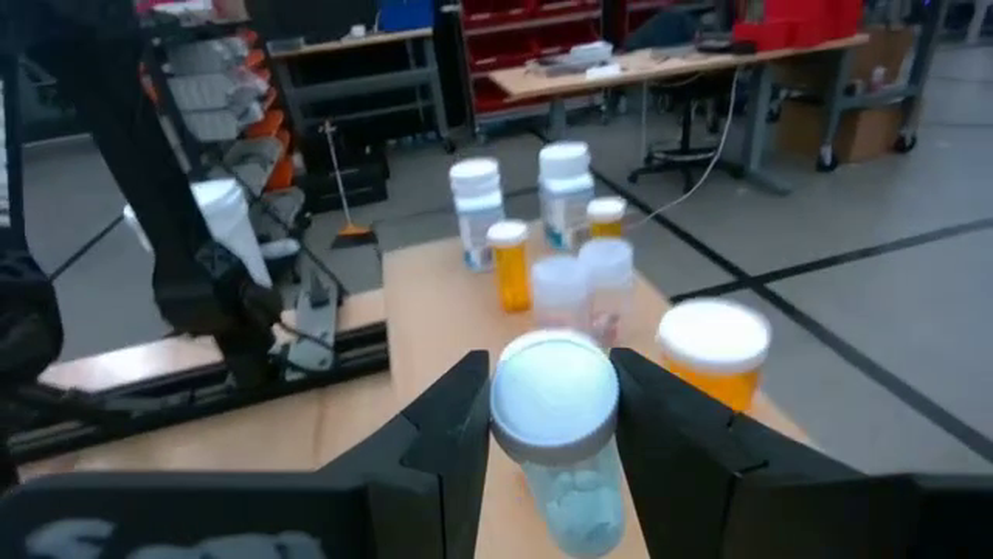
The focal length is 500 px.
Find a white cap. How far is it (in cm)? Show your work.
Location: (716, 334)
Opposite edges: (658, 336), (770, 336)
Size in the image = 770 − 658 = 112 px
Actual size ≈ 4.5 cm
Distance = focal length × actual size ÷ size in the image = 500 × 4.5 ÷ 112 = 20.1 cm
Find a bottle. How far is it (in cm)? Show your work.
Location: (474, 173)
Opposite edges: (472, 158), (488, 269)
Size in the image = √((488 − 472)² + (269 − 158)²) = 112 px
Actual size ≈ 9.0 cm
Distance = focal length × actual size ÷ size in the image = 500 × 9.0 ÷ 112 = 40.2 cm
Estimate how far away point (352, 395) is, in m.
0.529
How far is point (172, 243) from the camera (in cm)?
43.9
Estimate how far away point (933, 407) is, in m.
1.414
